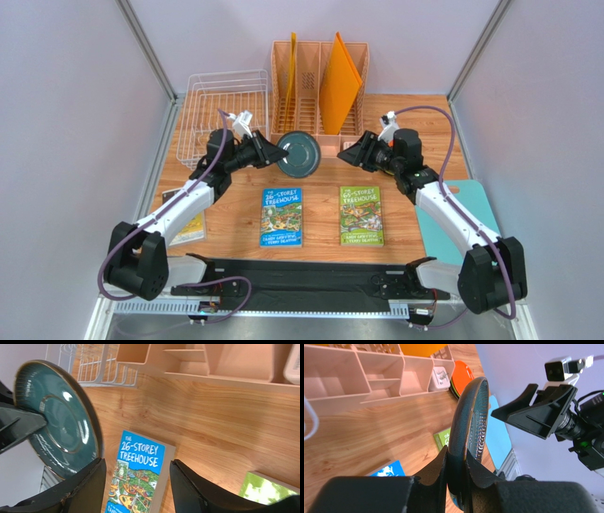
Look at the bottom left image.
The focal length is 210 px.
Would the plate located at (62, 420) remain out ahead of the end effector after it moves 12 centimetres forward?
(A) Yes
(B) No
B
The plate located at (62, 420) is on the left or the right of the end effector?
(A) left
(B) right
A
